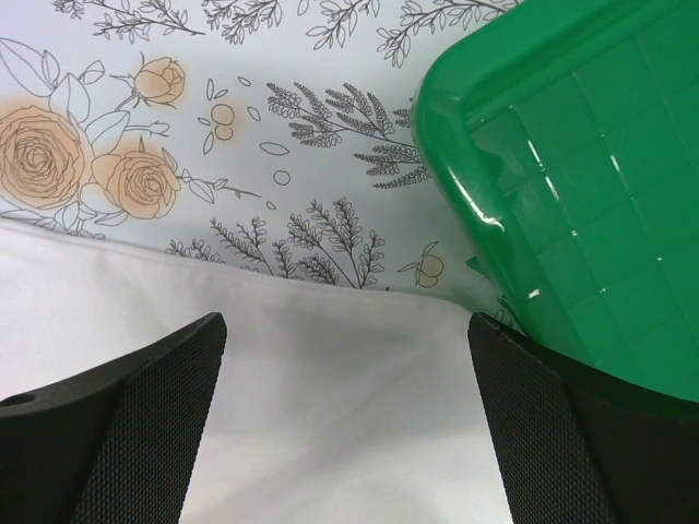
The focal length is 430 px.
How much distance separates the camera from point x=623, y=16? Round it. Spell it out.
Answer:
sixteen centimetres
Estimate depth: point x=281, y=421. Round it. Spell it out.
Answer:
nineteen centimetres
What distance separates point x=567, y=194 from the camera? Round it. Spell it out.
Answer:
seventeen centimetres
